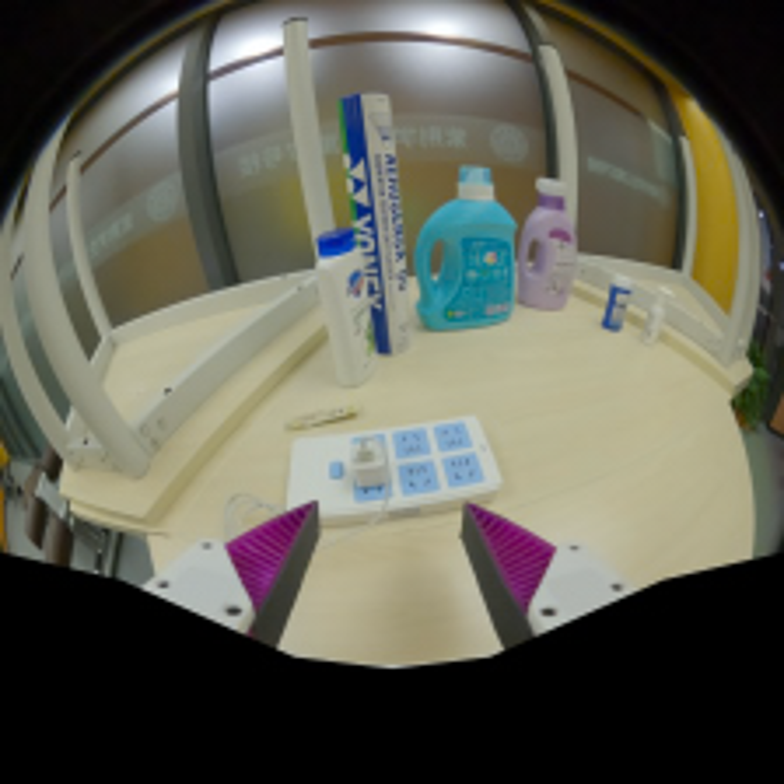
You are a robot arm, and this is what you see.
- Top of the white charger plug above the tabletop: 7.3 centimetres
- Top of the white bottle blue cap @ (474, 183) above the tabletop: 27.6 centimetres
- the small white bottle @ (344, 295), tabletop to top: 20.2 centimetres
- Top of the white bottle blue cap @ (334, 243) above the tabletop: 20.6 centimetres
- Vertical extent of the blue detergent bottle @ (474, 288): 26.1 centimetres
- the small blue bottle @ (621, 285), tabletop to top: 11.5 centimetres
